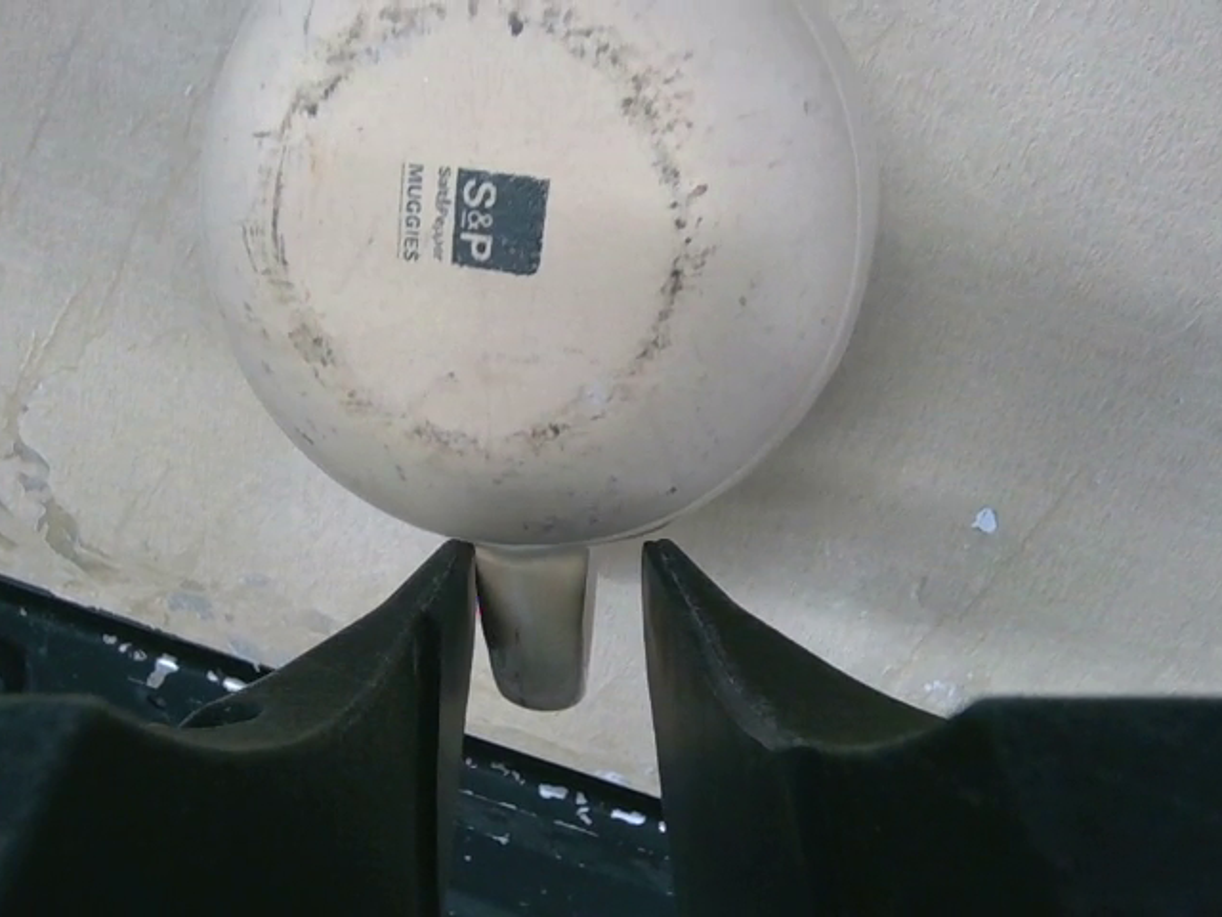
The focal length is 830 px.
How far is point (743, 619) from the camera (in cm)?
10.4
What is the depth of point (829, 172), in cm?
9.0
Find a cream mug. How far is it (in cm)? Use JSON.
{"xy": [535, 249], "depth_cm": 8.9}
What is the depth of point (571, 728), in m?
0.214
